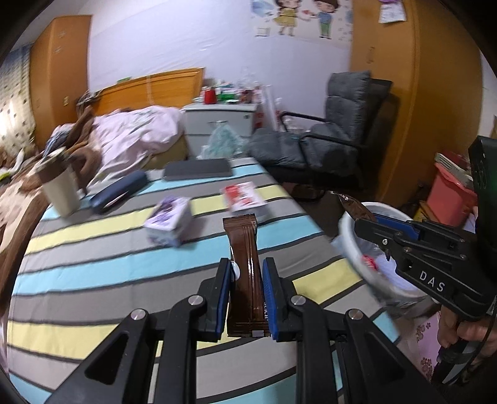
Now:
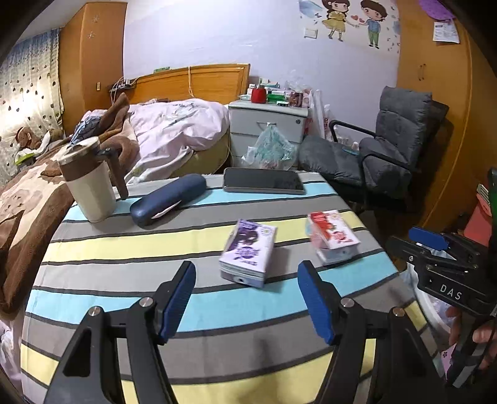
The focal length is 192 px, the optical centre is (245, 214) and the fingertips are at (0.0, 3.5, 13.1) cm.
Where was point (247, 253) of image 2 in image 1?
[163, 218]
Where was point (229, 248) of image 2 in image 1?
[151, 216]
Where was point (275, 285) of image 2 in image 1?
[190, 245]
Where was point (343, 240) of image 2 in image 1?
[249, 203]
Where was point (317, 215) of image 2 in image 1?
[231, 188]
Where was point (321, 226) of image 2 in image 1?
[232, 195]
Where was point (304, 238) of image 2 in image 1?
[222, 208]
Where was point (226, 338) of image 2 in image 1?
[148, 286]
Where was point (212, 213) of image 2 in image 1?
[151, 198]
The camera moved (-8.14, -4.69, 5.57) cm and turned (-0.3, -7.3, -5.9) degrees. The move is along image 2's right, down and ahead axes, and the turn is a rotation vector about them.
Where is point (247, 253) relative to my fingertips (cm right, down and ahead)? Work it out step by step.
Same point in image 1: (163, 218)
Lens distortion: too large to triangulate
Depth: about 20.0 cm
Right of the camera = (x - centre x) * depth / focal length = (247 - 245) * 20.0 / 192 = 0.2 cm
Down from the camera = (y - centre y) * depth / focal length = (253 - 214) * 20.0 / 192 = 4.1 cm
From the fingertips = (right, down, depth) - fingertips = (0.2, 4.1, 20.0) - (0.0, 3.5, 13.1) = (0.2, 0.6, 6.9) cm
Would closing now pinch that exact spot? no
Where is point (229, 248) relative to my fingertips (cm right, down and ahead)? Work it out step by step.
Same point in image 1: (151, 216)
Lens distortion: too large to triangulate
Depth: about 20.6 cm
Right of the camera = (x - centre x) * depth / focal length = (229 - 245) * 20.6 / 192 = -1.7 cm
Down from the camera = (y - centre y) * depth / focal length = (248 - 214) * 20.6 / 192 = 3.6 cm
From the fingertips = (right, down, depth) - fingertips = (-1.7, 3.6, 20.6) - (0.0, 3.5, 13.1) = (-1.7, 0.1, 7.5) cm
Would closing now pinch that exact spot? no
